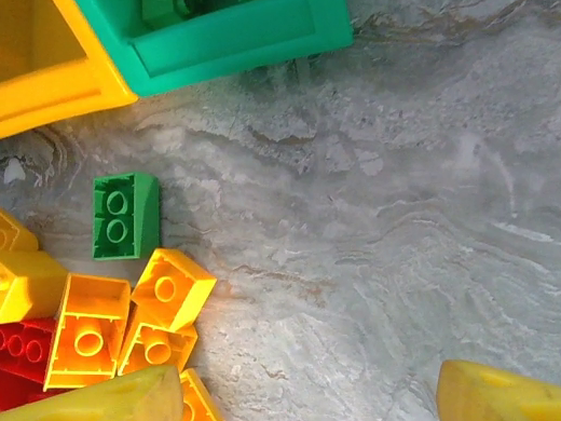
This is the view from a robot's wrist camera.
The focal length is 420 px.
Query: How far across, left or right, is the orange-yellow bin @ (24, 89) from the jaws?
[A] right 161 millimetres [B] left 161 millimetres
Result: B
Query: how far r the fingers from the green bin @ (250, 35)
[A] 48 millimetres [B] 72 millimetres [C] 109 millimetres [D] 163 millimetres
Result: D
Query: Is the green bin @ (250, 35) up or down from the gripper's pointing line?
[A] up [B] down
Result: A
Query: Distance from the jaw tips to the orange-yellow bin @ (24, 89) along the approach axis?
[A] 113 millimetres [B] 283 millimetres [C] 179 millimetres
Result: C
